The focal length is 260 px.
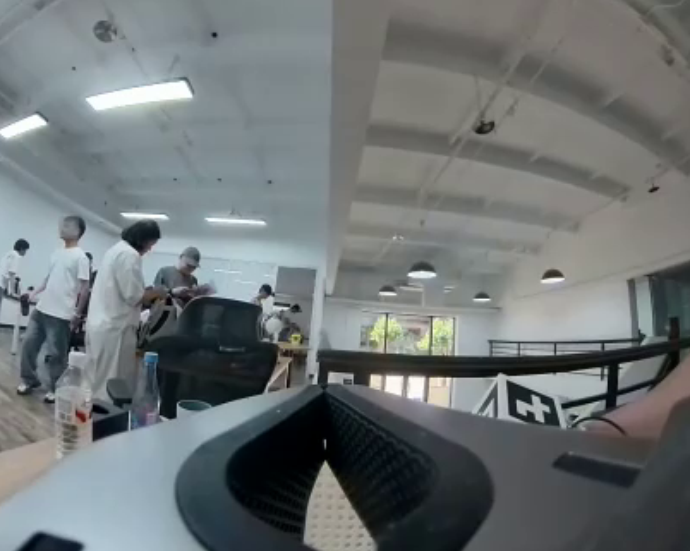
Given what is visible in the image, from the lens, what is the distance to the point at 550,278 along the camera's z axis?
4.42 meters

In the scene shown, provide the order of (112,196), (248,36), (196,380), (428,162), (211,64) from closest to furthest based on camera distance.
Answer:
(196,380) < (248,36) < (211,64) < (428,162) < (112,196)

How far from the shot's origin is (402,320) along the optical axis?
6219mm

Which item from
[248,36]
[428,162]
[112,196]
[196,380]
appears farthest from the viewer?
[112,196]

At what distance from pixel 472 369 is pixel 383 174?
152.78 inches

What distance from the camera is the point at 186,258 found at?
211.5 cm

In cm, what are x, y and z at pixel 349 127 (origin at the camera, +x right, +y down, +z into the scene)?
(3.4, -80.1, 128.3)

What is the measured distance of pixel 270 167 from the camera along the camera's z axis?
4078mm

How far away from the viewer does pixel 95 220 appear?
13.636 ft

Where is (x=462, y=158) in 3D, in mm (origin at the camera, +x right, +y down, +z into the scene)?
(1723, -1663, 3399)

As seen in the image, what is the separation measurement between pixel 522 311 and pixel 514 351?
3.286 feet

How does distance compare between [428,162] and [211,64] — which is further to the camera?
[428,162]

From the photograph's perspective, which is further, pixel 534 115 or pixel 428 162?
pixel 428 162

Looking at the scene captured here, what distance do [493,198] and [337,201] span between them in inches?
157.77

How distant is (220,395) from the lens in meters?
0.80

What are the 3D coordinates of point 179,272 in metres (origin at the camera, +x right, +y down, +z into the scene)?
(-1.514, -0.019, 2.101)

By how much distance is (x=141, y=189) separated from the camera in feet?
15.08

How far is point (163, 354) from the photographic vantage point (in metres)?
0.67

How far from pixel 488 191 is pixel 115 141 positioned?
21.837 feet

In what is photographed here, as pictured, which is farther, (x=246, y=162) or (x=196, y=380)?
(x=246, y=162)

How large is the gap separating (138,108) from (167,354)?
3.85 meters

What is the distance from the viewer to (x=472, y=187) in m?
4.39

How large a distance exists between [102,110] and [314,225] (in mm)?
4508
